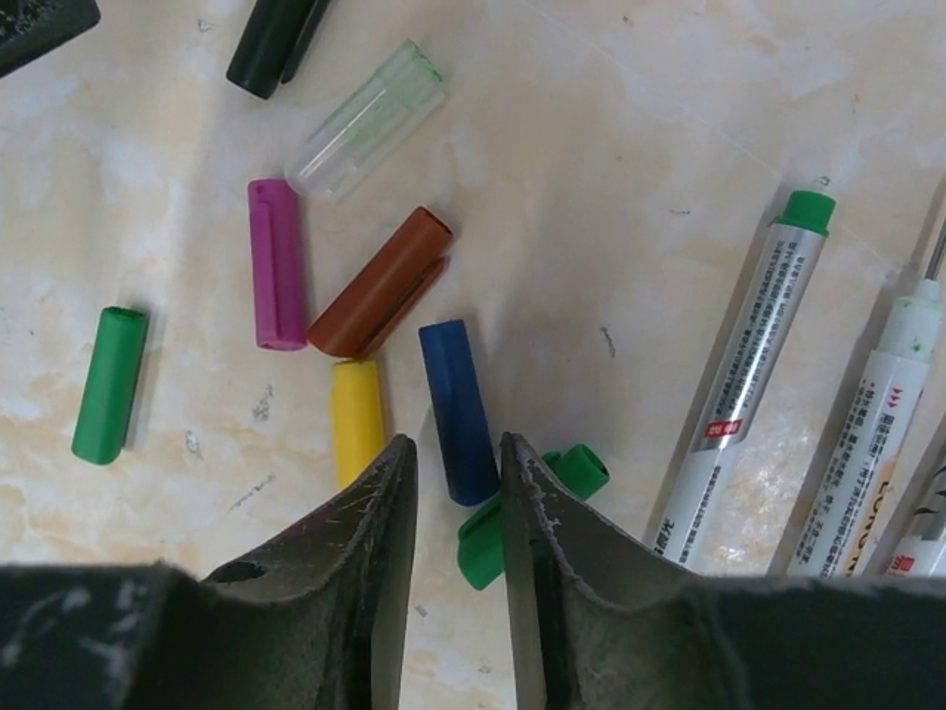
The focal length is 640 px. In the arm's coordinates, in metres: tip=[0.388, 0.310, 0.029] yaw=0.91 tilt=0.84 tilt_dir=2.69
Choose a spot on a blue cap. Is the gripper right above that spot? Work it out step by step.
Blue cap: pixel (469, 462)
Where the gripper would land: (459, 447)
Error right in the picture ≈ 0.003 m
Error up in the picture ≈ -0.004 m
Picture right, in the arm's axes = (cos(yaw), sin(yaw)) = (cos(0.91), sin(0.91)) = (0.614, 0.790)
Picture up, in the arm's axes = (-sin(yaw), cos(yaw)) = (-0.790, 0.614)
Move = error right × picture right + error up × picture up = 0.003 × (0.614, 0.790) + (-0.004) × (-0.790, 0.614) = (0.005, 0.000) m
New position = tip + move = (0.388, 0.310) + (0.005, 0.000) = (0.393, 0.310) m
Distance to move = √(0.005² + 0.000²) = 0.005 m
Lined up (within 0.02 m)? 0.005 < 0.02, so yes
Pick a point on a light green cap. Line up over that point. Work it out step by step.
Light green cap: pixel (809, 207)
Where the gripper would land: (459, 447)
Error right in the picture ≈ 0.074 m
Error up in the picture ≈ 0.052 m
Picture right, in the arm's axes = (cos(yaw), sin(yaw)) = (cos(0.91), sin(0.91)) = (0.614, 0.790)
Picture up, in the arm's axes = (-sin(yaw), cos(yaw)) = (-0.790, 0.614)
Move = error right × picture right + error up × picture up = 0.074 × (0.614, 0.790) + 0.052 × (-0.790, 0.614) = (0.004, 0.090) m
New position = tip + move = (0.388, 0.310) + (0.004, 0.090) = (0.392, 0.400) m
Distance to move = √(0.004² + 0.090²) = 0.090 m
Lined up to begin with (within 0.02 m)? 0.090 ≥ 0.02, so no
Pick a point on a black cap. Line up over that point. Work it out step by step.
Black cap: pixel (256, 67)
Where the gripper would land: (459, 447)
Error right in the picture ≈ -0.048 m
Error up in the picture ≈ 0.089 m
Picture right, in the arm's axes = (cos(yaw), sin(yaw)) = (cos(0.91), sin(0.91)) = (0.614, 0.790)
Picture up, in the arm's axes = (-sin(yaw), cos(yaw)) = (-0.790, 0.614)
Move = error right × picture right + error up × picture up = -0.048 × (0.614, 0.790) + 0.089 × (-0.790, 0.614) = (-0.100, 0.017) m
New position = tip + move = (0.388, 0.310) + (-0.100, 0.017) = (0.288, 0.327) m
Distance to move = √((-0.100)² + 0.017²) = 0.101 m
Lined up to begin with (within 0.02 m)? 0.101 ≥ 0.02, so no
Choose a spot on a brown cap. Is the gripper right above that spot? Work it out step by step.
Brown cap: pixel (386, 289)
Where the gripper would land: (459, 447)
Error right in the picture ≈ -0.016 m
Error up in the picture ≈ 0.037 m
Picture right, in the arm's axes = (cos(yaw), sin(yaw)) = (cos(0.91), sin(0.91)) = (0.614, 0.790)
Picture up, in the arm's axes = (-sin(yaw), cos(yaw)) = (-0.790, 0.614)
Move = error right × picture right + error up × picture up = -0.016 × (0.614, 0.790) + 0.037 × (-0.790, 0.614) = (-0.039, 0.010) m
New position = tip + move = (0.388, 0.310) + (-0.039, 0.010) = (0.349, 0.320) m
Distance to move = √((-0.039)² + 0.010²) = 0.040 m
Lined up (within 0.02 m)? 0.040 ≥ 0.02, so no
